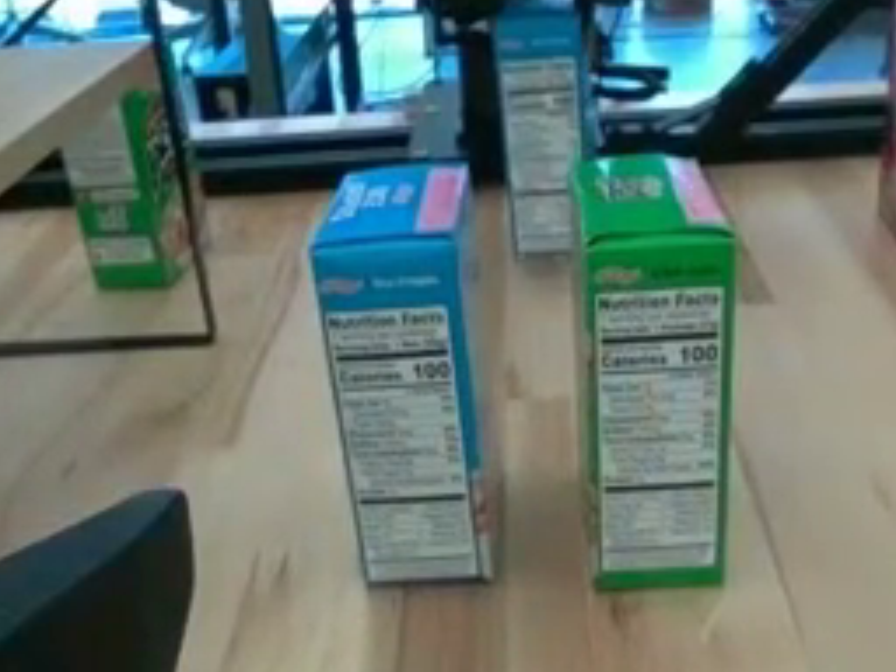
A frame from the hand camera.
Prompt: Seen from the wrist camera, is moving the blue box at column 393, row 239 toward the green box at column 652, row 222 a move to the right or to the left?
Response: right

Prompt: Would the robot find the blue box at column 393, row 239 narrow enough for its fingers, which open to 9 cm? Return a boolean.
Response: True

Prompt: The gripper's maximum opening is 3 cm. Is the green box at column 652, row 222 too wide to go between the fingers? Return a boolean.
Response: True

